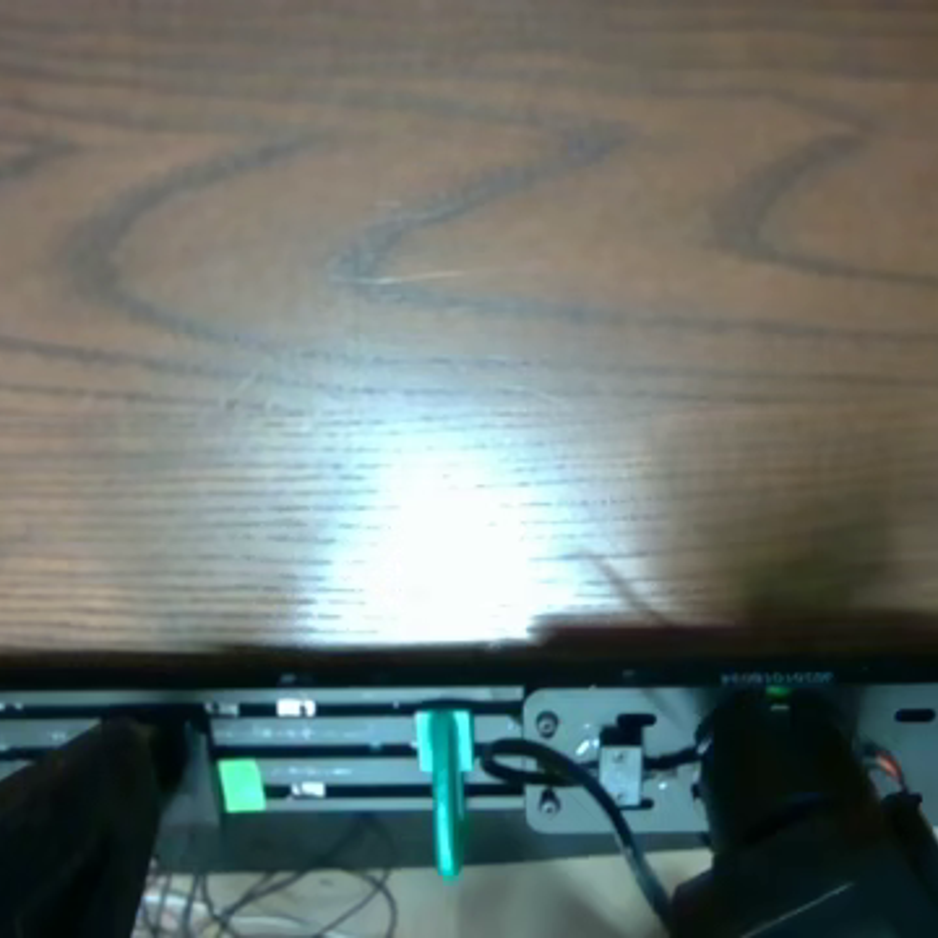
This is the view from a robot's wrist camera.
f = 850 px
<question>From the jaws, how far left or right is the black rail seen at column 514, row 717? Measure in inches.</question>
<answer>Left by 0.8 in.</answer>
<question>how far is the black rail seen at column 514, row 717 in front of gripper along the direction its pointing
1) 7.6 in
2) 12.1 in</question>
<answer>1) 7.6 in</answer>
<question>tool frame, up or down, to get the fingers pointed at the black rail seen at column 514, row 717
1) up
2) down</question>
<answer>2) down</answer>
